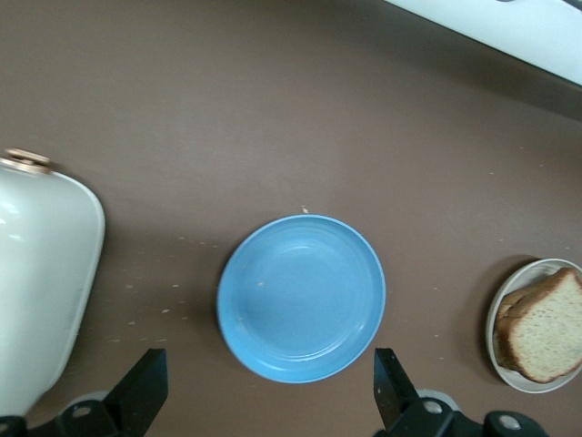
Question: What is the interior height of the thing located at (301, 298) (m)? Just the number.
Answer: 0.020

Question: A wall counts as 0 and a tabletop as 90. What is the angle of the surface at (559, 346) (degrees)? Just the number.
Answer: 80

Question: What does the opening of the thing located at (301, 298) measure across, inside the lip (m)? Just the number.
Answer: 0.190

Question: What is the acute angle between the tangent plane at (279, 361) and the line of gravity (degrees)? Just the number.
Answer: 66

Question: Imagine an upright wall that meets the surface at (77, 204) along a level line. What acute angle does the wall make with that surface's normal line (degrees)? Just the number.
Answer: 89

